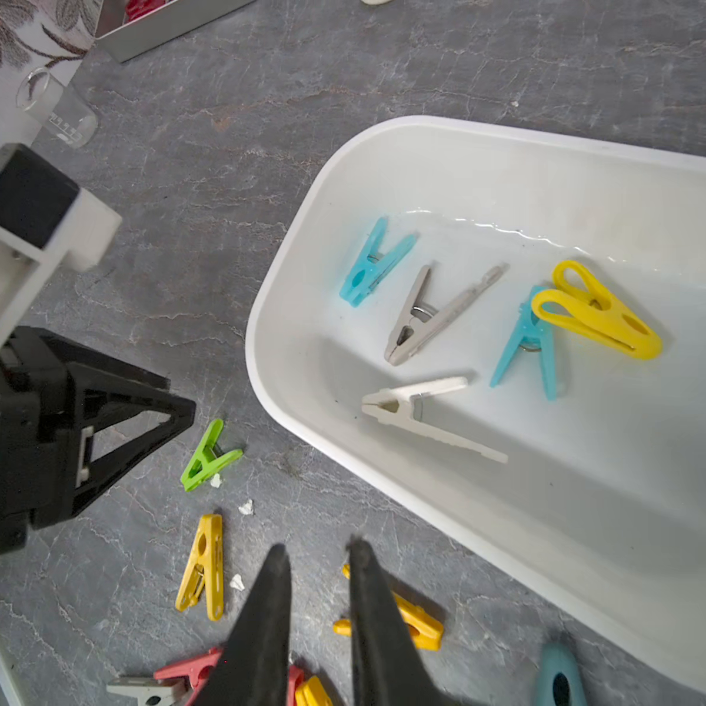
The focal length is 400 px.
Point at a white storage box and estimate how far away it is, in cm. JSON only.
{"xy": [471, 183], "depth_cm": 21.8}
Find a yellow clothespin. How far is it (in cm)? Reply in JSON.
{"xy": [593, 312], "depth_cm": 18.6}
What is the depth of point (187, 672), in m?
0.233
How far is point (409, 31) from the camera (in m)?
0.304
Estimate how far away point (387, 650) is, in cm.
6.5
